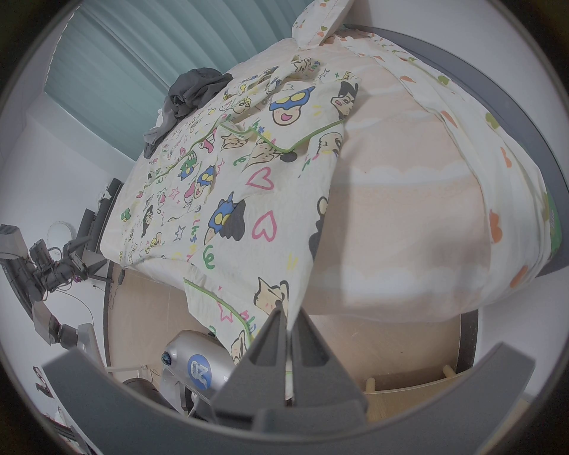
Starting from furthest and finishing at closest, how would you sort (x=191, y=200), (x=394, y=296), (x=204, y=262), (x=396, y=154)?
(x=191, y=200)
(x=204, y=262)
(x=396, y=154)
(x=394, y=296)

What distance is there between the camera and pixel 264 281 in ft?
0.327

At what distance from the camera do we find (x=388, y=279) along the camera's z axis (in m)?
0.077

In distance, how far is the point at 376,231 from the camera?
0.086m

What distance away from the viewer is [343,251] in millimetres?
92

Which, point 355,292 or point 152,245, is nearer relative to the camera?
point 355,292

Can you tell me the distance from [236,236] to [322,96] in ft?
0.517

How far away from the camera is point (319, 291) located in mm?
94

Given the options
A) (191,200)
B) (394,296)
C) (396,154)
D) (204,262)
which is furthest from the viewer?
(191,200)

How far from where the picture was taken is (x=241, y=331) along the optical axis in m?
0.104

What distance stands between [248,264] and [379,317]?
99 mm

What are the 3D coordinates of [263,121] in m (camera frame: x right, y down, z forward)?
(-0.021, -0.109, 0.137)

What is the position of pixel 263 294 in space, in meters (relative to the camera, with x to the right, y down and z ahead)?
(-0.014, 0.046, 0.099)

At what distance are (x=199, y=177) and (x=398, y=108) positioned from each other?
253 mm

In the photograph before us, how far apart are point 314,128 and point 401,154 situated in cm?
7.5

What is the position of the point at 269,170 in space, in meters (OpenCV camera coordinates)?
(-0.012, -0.048, 0.123)

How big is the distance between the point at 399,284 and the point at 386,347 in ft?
1.600

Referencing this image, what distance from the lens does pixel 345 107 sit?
0.128m

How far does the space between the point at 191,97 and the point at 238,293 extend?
695mm

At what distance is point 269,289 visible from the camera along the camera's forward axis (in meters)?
0.097

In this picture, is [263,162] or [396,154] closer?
[396,154]

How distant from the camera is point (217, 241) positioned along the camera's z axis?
124 mm

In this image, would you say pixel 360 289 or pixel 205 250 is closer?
pixel 360 289
